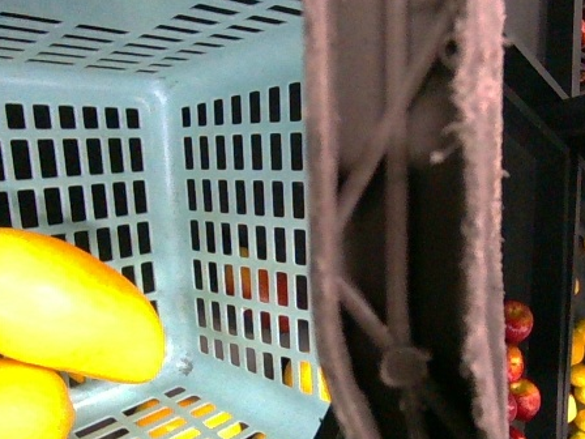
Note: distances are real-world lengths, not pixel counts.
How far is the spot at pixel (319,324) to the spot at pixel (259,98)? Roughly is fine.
9 in
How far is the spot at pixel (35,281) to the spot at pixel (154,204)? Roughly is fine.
5 in
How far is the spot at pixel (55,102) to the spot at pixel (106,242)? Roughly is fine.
3 in
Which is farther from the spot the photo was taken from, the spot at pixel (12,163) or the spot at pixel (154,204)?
The spot at pixel (154,204)
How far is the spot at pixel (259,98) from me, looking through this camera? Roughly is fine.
11 in
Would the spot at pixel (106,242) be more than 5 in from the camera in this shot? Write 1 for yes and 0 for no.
1
